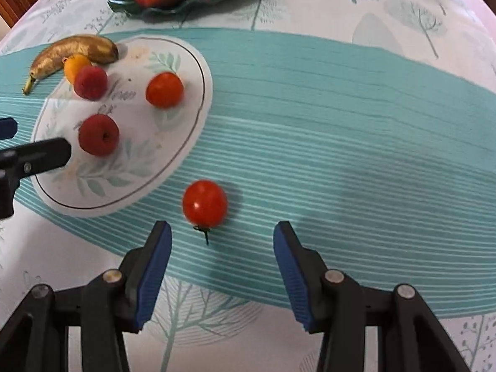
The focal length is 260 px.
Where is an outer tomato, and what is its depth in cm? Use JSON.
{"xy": [204, 204], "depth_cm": 13.9}
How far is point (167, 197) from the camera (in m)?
0.170
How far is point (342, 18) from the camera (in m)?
0.223
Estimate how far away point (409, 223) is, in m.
0.132
